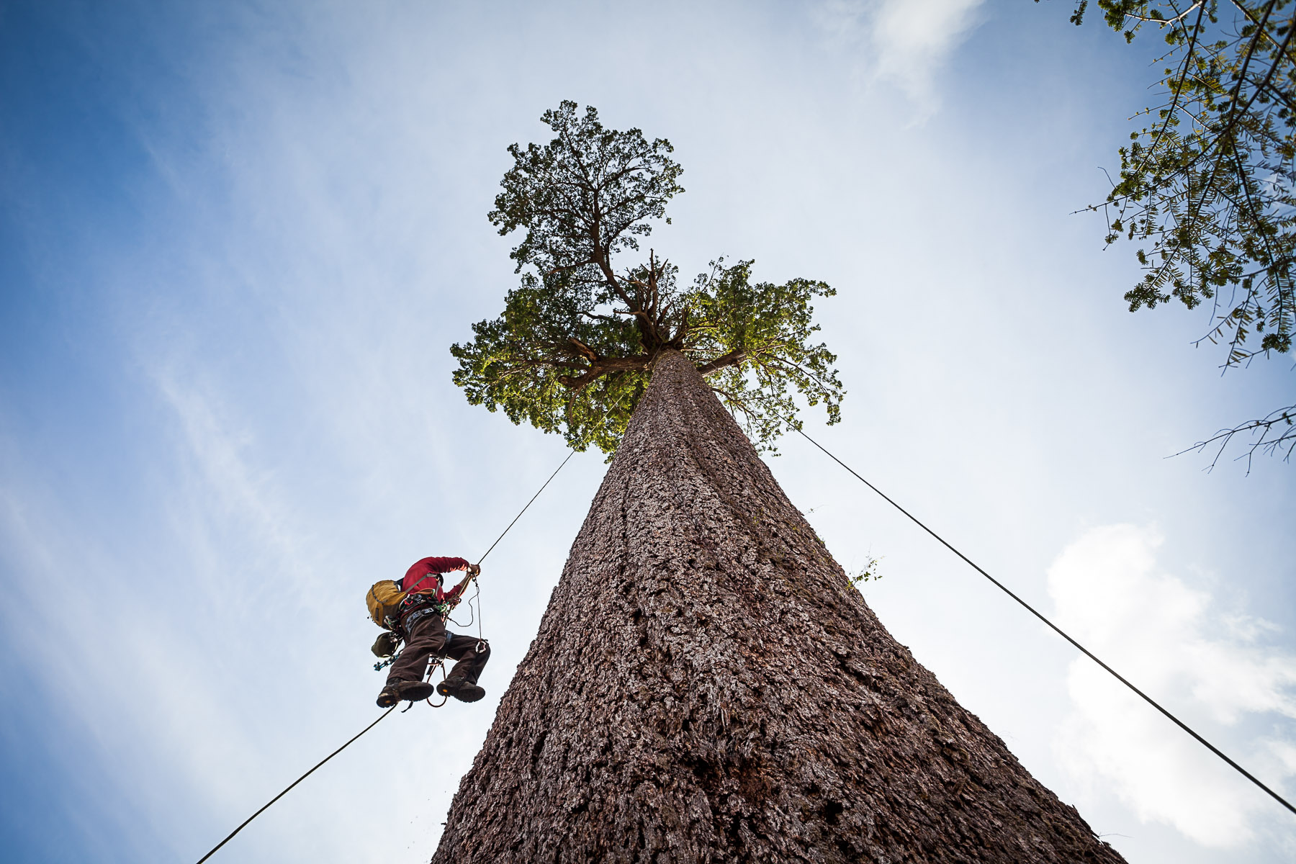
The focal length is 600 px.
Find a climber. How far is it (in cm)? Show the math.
Position in the image: (425, 632)
Edges: (415, 562), (430, 695)
Size in the image = √((430 − 415)² + (695 − 562)²) = 134 px
Physical size ≈ 110.7 cm
Distance = focal length × physical size ÷ size in the image = 600 × 110.7 ÷ 134 = 495.7 cm
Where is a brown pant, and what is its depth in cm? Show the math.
Position in the image: (438, 646)
Edges: (401, 653), (489, 651)
Size in the image = √((489 − 401)² + (653 − 651)²) = 88 px
Physical size ≈ 69.1 cm
Distance = focal length × physical size ÷ size in the image = 600 × 69.1 ÷ 88 = 471.1 cm
